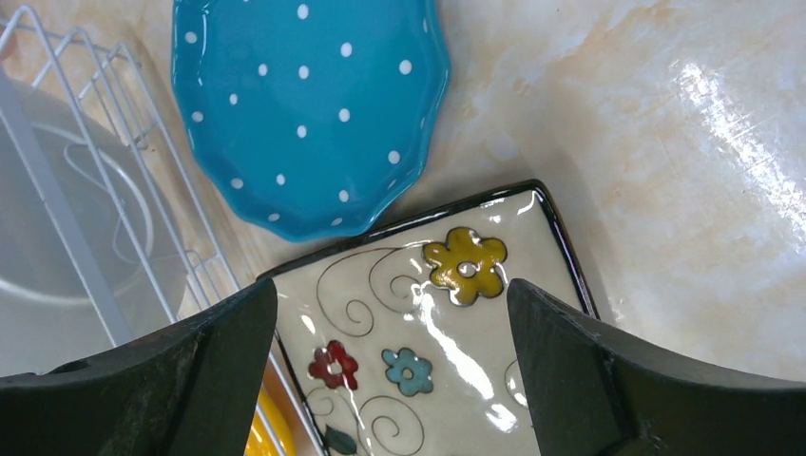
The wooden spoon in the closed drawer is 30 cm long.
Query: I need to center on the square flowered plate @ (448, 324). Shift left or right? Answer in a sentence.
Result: The square flowered plate @ (448, 324) is positioned to the gripper's right.
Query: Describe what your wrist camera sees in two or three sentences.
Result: Two plates lie on a shiny, light-coloured surface, a round blue one and a squarish cream one with a dark rim. A white wire rack stands along the left side with a translucent container behind it. Two dark gripper fingers reach in from the bottom corners.
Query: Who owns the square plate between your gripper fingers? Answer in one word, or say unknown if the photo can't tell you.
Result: Unknown
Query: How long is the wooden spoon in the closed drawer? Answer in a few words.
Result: 30 cm
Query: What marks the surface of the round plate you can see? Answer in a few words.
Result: Small white dots
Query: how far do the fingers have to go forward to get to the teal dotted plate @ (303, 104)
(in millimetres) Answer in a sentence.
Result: The fingertips would draw level with the teal dotted plate @ (303, 104) after a forward move of 142 millimetres.
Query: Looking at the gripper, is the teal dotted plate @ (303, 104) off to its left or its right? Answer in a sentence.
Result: Relative to the gripper, the teal dotted plate @ (303, 104) is on the left.
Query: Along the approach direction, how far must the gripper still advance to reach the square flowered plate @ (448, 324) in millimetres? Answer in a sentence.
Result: For the fingertips to be even with the square flowered plate @ (448, 324), the arm must advance 34 millimetres.
